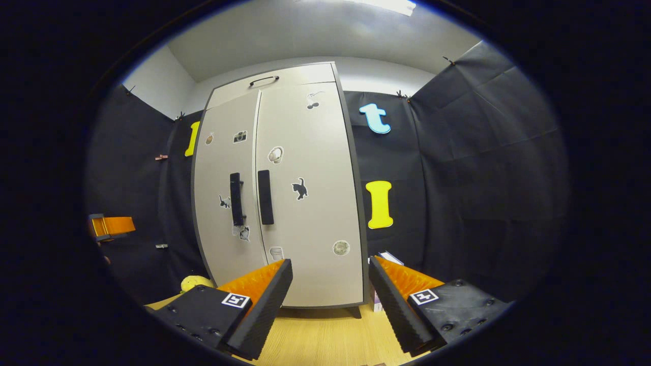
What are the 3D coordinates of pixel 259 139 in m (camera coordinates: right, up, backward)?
(-0.178, 0.145, -0.395)

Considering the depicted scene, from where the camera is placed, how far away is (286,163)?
38.4 centimetres

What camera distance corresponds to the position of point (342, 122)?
0.409 m

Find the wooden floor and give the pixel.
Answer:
(326, 336)

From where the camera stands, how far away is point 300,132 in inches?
15.72

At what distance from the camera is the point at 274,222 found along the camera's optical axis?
364 millimetres

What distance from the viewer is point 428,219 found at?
870 millimetres

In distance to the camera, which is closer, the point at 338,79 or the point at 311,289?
the point at 311,289

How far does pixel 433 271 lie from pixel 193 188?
134.4cm

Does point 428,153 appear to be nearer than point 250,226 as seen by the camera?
No

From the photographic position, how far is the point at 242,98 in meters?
0.424

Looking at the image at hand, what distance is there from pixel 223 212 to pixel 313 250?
0.270 m

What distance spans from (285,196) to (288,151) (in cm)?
12.8

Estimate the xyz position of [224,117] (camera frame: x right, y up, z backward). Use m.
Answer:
(-0.343, 0.267, -0.418)

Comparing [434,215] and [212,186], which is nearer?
[212,186]

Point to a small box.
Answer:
(377, 302)

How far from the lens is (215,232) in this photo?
14.70 inches

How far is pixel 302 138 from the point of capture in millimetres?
396

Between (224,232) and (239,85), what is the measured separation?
61.0 cm
